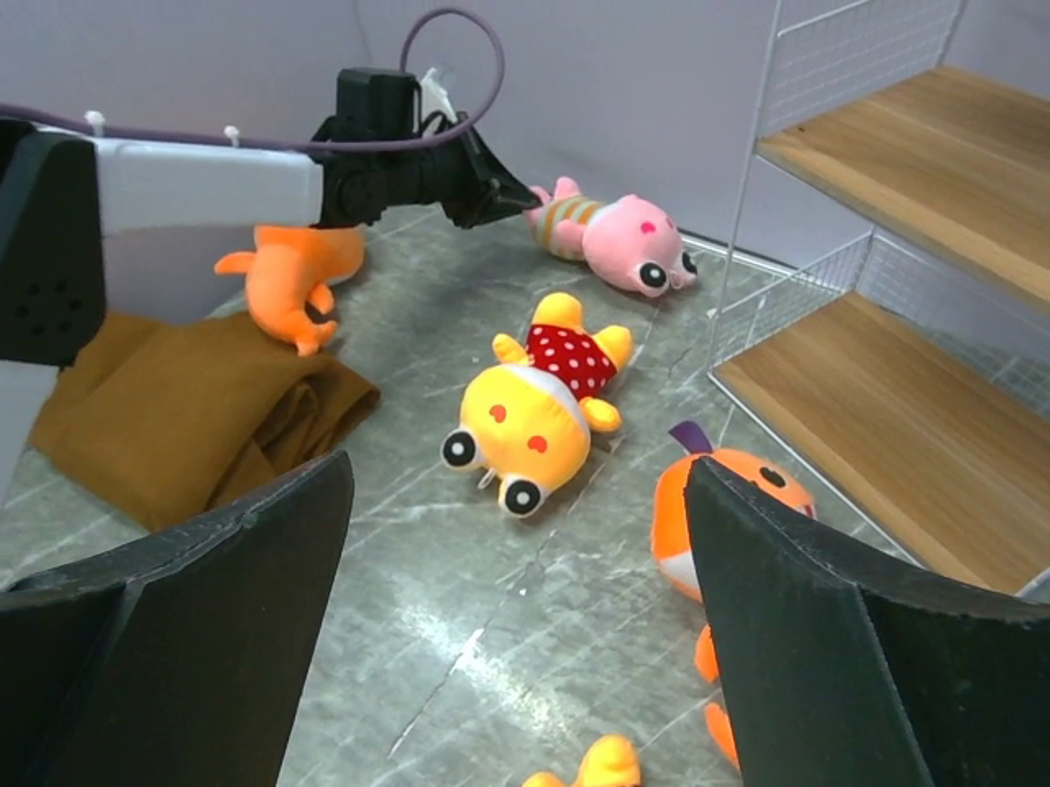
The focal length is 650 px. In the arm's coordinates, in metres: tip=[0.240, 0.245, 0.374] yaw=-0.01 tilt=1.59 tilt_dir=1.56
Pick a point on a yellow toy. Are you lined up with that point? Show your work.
Yellow toy: at (530, 410)
Going straight down, the gripper lands at: (594, 762)
Offset right in the image: about -0.036 m
Offset up in the image: about 0.241 m
Image right, in the arm's axes = (cos(yaw), sin(yaw)) = (cos(-0.01), sin(-0.01)) = (1.000, -0.010)
Image up, in the arm's axes = (-sin(yaw), cos(yaw)) = (0.010, 1.000)
Move = offset right * image right + offset up * image up = -0.036 * (1.000, -0.010) + 0.241 * (0.010, 1.000) = (-0.034, 0.241) m
Target = tip + move = (0.240, 0.245) + (-0.034, 0.241) = (0.206, 0.486) m
Distance to move = sqrt((-0.034)^2 + 0.241^2) = 0.243 m
Lined up (within 0.02 m)? 0.243 >= 0.02, so no
